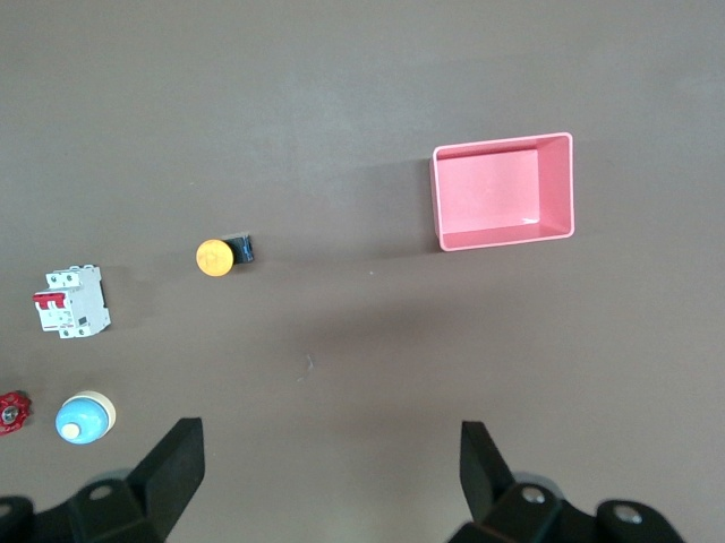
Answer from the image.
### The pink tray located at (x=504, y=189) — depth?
About 521 mm.

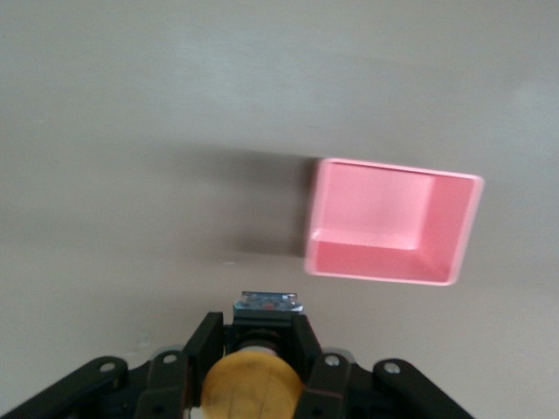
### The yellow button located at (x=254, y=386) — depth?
About 117 mm.

